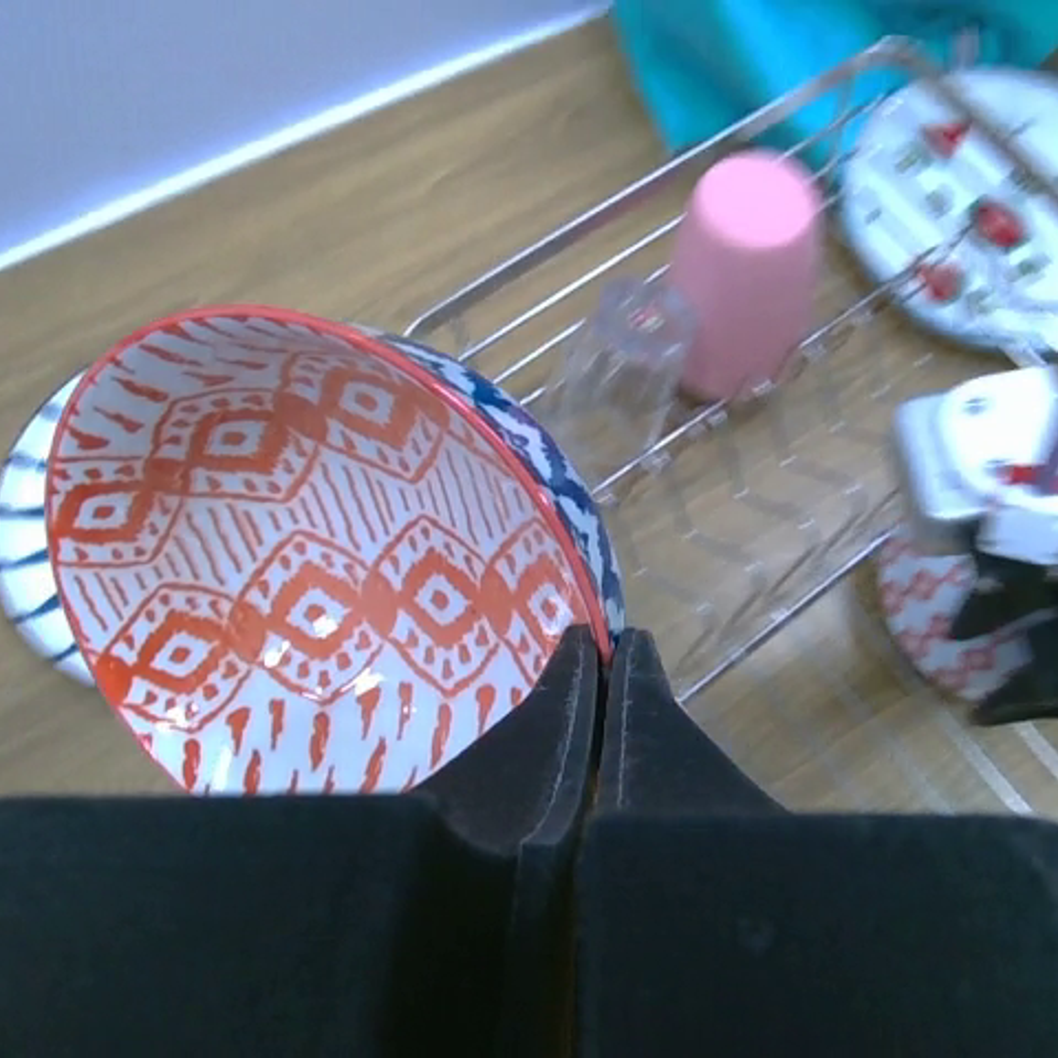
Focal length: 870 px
Q: Was the camera aimed too far right to have the blue-striped white plate at (18, 560) centred?
[1] no
[2] yes
A: 2
Q: Swinging the camera to the left, is the red-patterned bowl at (318, 574) lost from view later or earlier than the middle of the current shot?
[1] earlier
[2] later
A: 2
